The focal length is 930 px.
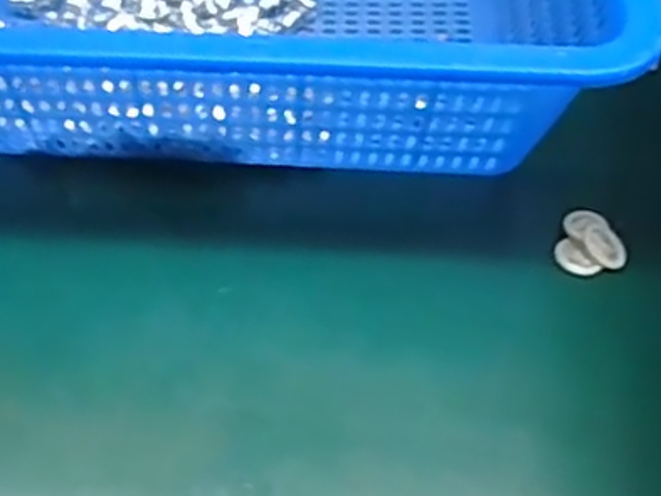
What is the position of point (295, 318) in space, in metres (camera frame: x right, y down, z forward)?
(-0.016, 0.031, 0.407)

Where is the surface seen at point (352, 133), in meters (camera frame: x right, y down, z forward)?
(0.009, -0.051, 0.416)

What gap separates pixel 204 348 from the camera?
1.288 ft

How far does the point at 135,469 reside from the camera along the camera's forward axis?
364 millimetres

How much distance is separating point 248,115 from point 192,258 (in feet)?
0.236

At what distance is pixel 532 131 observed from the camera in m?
0.426

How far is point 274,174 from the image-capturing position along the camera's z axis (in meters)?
0.461

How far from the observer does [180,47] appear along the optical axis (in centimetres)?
35.2

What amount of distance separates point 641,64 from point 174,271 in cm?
21.1

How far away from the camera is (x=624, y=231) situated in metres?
0.440

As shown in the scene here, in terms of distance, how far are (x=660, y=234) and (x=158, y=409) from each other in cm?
23.6

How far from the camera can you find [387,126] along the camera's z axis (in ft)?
1.347

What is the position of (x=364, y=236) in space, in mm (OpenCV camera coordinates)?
(15, -6, 441)

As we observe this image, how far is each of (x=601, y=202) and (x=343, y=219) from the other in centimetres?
11.9

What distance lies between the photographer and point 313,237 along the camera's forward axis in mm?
439

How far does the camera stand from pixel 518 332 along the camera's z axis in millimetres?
405

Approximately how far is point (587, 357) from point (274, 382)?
0.128 meters

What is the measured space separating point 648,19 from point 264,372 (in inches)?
8.05
